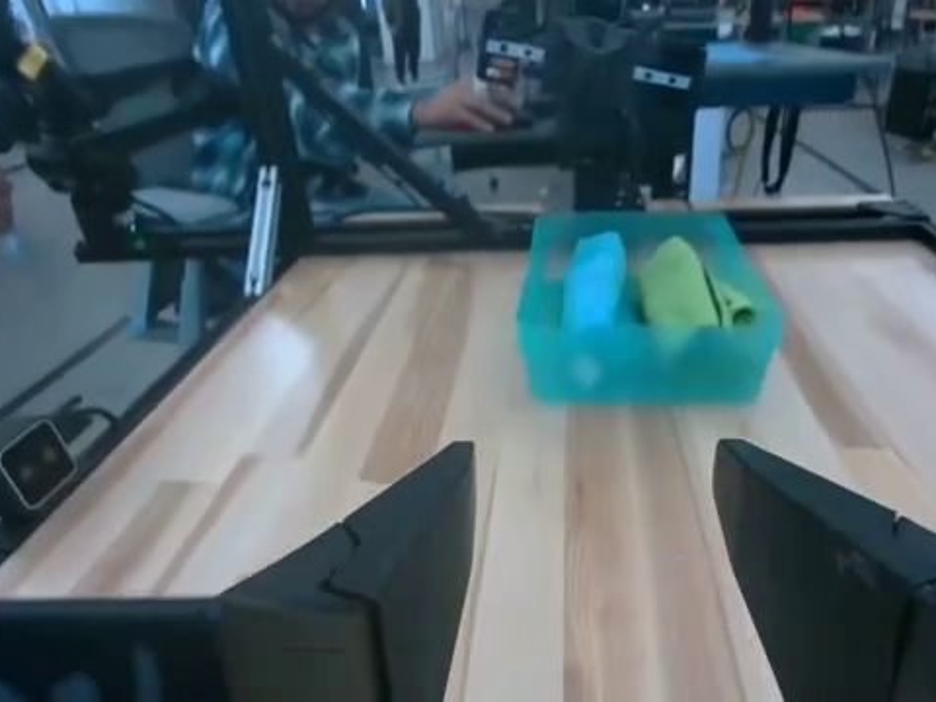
The fingertips would draw level with the shallow translucent teal-green plastic basket at (617, 363) after a forward move of 31.8 centimetres.
In the left-right direction, the shallow translucent teal-green plastic basket at (617, 363) is displaced from the claw by 4.6 centimetres right.
